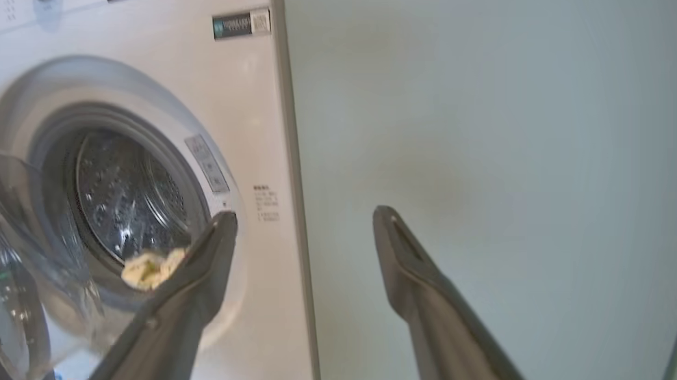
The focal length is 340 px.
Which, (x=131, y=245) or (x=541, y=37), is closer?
(x=541, y=37)

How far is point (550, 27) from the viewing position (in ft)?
1.01

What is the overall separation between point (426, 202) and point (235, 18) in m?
0.28

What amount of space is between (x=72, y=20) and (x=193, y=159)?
226mm

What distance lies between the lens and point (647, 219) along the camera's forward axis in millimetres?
350

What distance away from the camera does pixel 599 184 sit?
34.6 cm

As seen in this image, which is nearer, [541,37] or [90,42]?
[541,37]

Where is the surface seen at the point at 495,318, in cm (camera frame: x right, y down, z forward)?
(18.0, 14.8, 40.7)

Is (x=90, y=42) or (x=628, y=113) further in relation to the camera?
(x=90, y=42)

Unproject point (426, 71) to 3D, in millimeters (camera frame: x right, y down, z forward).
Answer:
(85, -116, 330)

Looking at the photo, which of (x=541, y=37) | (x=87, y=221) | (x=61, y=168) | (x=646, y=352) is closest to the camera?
(x=541, y=37)

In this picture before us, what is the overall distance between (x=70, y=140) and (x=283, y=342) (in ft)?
1.45

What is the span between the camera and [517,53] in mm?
316

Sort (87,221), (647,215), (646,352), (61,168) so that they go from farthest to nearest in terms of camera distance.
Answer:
(87,221) → (61,168) → (646,352) → (647,215)

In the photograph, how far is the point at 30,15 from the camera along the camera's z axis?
1.218 ft

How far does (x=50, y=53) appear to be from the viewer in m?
0.38

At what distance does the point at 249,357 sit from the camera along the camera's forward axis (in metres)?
0.49

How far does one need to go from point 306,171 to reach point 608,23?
31.4cm

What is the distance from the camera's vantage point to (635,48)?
304 millimetres

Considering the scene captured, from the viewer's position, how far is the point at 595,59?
311 millimetres

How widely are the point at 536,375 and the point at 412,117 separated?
350mm

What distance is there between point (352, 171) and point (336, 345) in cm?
24.3

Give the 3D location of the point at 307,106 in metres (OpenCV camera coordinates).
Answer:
(-0.033, -0.089, 0.355)
